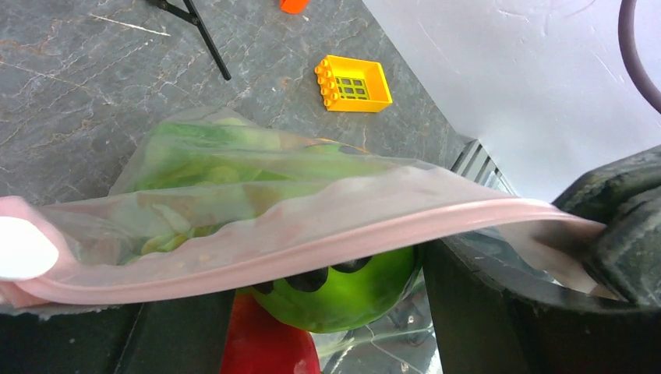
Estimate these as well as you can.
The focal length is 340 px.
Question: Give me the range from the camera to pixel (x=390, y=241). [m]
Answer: 0.07 metres

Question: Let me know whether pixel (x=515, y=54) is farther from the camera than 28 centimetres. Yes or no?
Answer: Yes

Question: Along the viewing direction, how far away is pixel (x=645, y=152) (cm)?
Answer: 7 centimetres

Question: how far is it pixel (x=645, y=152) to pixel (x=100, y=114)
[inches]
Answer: 14 inches

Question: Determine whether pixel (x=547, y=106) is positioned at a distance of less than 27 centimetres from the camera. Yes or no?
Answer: No

